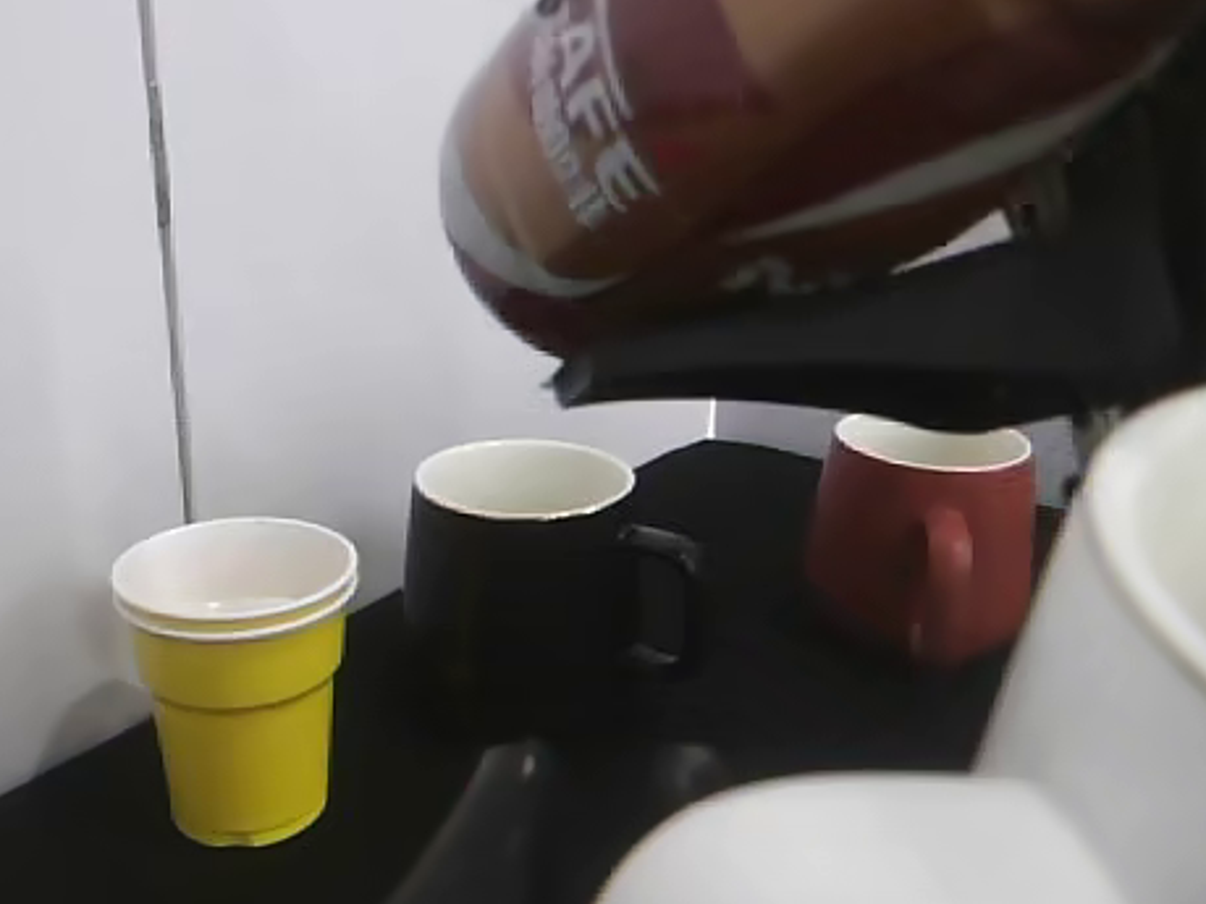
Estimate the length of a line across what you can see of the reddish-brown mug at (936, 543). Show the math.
True size ≈ 8.9 cm
Opposite edges: (811, 530), (1032, 553)
Size in pixels = √((1032 - 811)² + (553 - 530)²) = 222 px
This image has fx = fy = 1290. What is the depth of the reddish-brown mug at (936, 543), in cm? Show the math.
Depth = focal length × true size / size in pixels = 1290 × 8.9 / 222 = 51.7 cm
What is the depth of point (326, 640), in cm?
38.7
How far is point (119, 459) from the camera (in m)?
0.43
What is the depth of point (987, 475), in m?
0.50
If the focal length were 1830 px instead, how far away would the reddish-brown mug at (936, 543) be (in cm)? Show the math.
Depth = focal length × true size / size in pixels = 1830 × 8.9 / 222 = 73.4 cm
